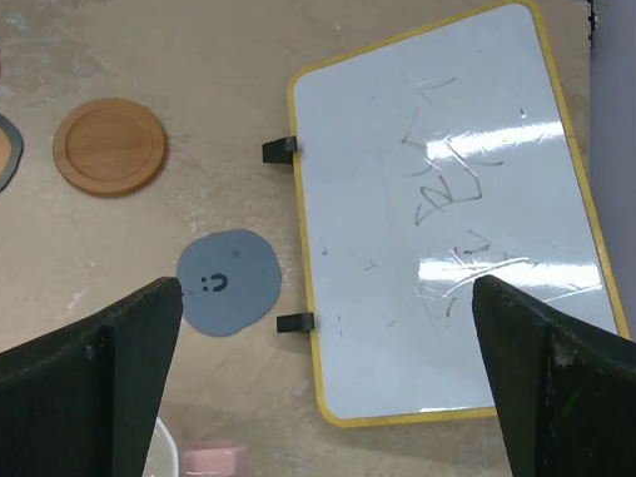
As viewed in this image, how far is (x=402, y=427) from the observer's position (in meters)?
0.391

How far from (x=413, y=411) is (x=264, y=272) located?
16.0 cm

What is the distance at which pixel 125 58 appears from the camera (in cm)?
44.9

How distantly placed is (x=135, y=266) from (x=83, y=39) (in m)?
0.221

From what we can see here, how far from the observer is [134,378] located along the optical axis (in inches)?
4.55

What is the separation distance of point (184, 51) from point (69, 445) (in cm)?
43.7

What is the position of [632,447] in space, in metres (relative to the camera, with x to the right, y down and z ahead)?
(0.046, 0.031, 0.071)

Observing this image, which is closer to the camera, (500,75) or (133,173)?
(500,75)

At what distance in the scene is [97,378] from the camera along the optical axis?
3.87 inches

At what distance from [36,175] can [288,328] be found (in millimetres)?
241

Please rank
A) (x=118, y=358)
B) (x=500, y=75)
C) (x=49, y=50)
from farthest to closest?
(x=49, y=50)
(x=500, y=75)
(x=118, y=358)

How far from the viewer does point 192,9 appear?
0.477 meters

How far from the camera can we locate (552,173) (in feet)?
1.082

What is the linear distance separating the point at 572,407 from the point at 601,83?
0.584 metres

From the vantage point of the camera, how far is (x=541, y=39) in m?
0.352

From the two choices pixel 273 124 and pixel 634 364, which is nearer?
pixel 634 364

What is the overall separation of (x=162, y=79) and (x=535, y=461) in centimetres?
43.7

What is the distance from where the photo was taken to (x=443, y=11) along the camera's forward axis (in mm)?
531

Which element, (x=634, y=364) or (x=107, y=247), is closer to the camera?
(x=634, y=364)

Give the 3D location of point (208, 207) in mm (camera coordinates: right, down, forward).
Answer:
(-93, -27, 420)

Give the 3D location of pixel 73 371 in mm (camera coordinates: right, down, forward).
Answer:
(-44, 24, 89)

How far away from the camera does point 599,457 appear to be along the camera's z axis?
0.261ft

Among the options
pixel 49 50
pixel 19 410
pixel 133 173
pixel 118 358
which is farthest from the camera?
pixel 49 50
